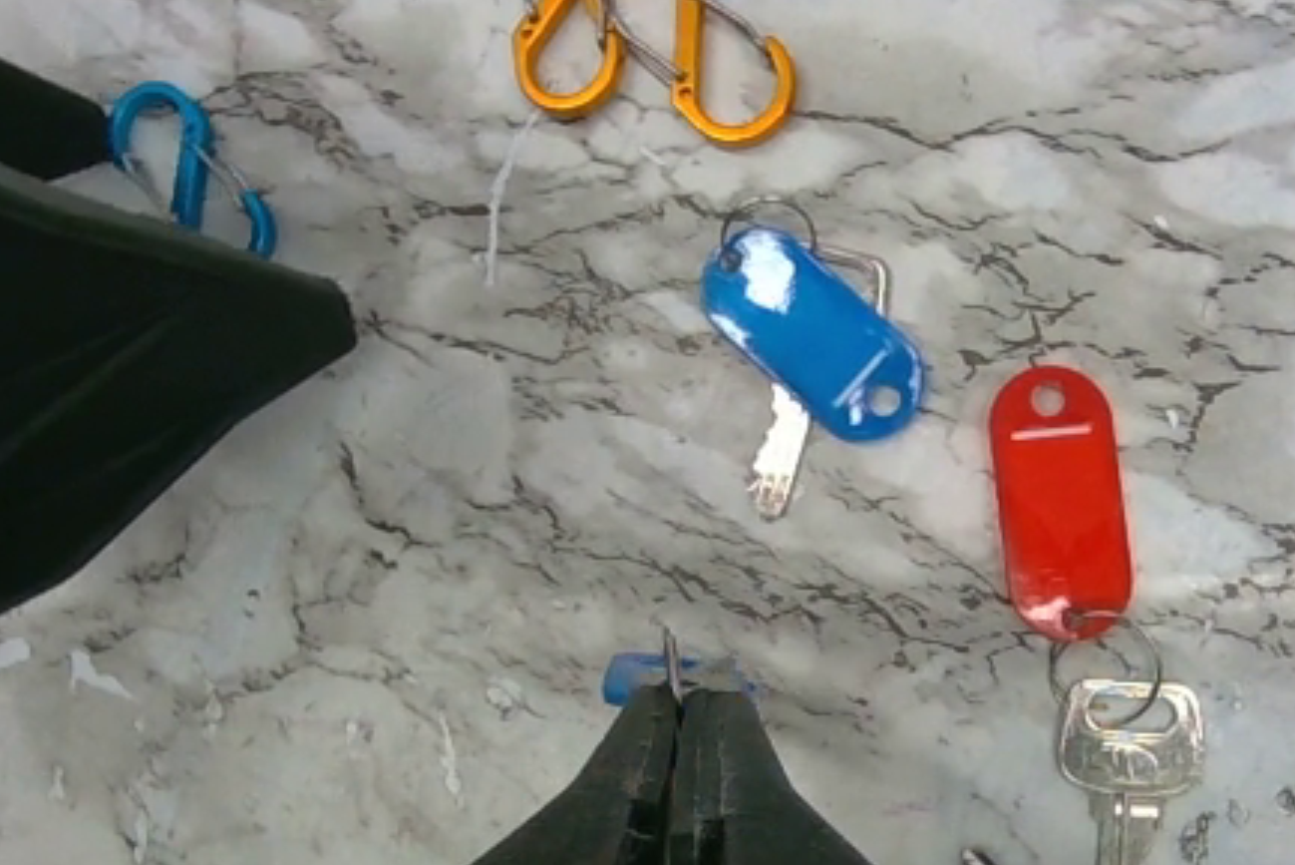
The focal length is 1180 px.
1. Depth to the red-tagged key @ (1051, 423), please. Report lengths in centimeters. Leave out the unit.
20.9
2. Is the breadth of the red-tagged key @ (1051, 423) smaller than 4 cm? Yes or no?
Yes
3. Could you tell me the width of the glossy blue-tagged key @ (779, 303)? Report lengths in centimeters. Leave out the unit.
2.1
